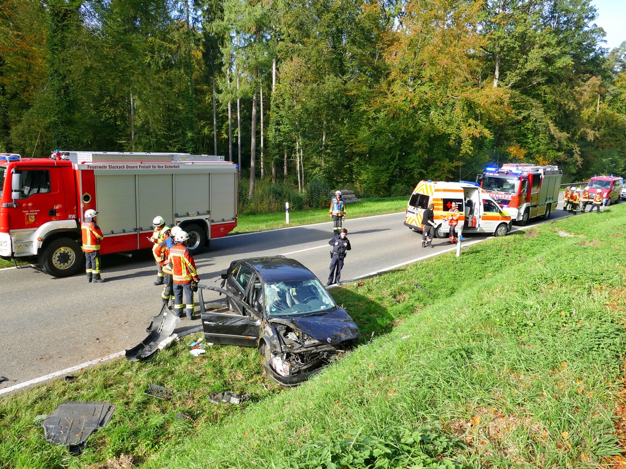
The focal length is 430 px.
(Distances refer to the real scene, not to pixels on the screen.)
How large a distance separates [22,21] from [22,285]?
53.1 feet

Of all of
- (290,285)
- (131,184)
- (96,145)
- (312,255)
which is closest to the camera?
(290,285)

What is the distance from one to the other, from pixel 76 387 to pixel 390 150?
31.6 m

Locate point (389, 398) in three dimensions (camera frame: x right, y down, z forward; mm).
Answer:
(830, 1797, 4700)

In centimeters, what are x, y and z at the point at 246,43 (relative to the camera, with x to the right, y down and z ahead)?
(-485, -1396, 3103)

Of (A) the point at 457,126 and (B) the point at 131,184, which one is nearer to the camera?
(B) the point at 131,184

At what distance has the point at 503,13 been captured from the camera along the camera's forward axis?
123 feet

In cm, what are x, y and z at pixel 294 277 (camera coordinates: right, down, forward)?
(-33, 76, 757)

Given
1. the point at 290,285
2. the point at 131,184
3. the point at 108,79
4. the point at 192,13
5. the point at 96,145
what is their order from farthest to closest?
1. the point at 192,13
2. the point at 96,145
3. the point at 108,79
4. the point at 131,184
5. the point at 290,285

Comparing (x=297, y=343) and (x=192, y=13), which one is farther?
(x=192, y=13)

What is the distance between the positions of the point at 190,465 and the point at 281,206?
20.4 m

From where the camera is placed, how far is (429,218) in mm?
15805

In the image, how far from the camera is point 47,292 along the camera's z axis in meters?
9.47

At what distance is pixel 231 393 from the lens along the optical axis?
6048 millimetres

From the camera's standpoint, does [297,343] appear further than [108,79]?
No

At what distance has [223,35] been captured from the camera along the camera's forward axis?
3160 cm

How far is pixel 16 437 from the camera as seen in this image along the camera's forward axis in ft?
15.7

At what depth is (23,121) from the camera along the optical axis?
20548 mm

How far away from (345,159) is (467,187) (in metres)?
18.3

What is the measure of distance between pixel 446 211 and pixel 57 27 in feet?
68.2

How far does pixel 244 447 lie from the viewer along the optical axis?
421 cm

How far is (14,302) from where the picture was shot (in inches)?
344

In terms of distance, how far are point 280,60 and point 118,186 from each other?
24900mm
